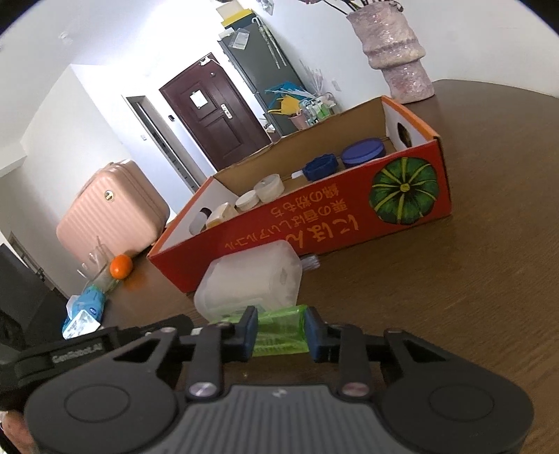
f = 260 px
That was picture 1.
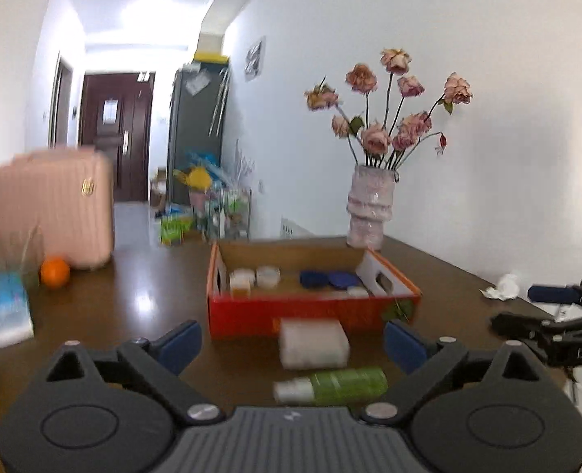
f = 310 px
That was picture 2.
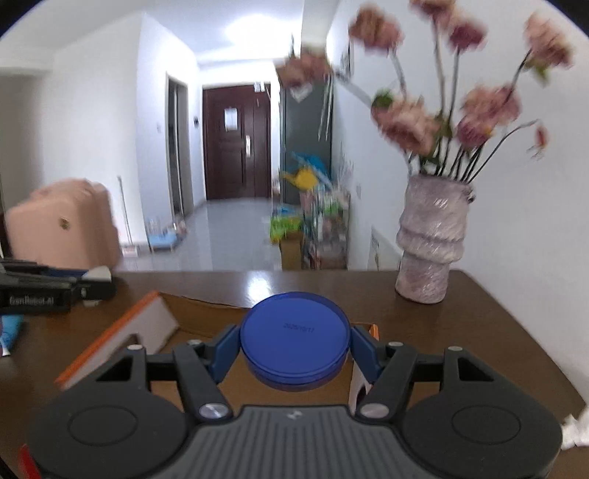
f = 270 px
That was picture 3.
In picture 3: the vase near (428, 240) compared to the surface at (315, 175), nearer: the vase near (428, 240)
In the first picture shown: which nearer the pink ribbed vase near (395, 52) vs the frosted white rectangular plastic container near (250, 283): the frosted white rectangular plastic container
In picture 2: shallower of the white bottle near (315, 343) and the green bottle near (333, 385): the green bottle
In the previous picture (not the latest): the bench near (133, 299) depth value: 48 centimetres
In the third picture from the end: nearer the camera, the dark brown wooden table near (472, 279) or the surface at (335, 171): the dark brown wooden table near (472, 279)
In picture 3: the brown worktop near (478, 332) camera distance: 40 centimetres
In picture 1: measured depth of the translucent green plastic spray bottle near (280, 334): 13 centimetres
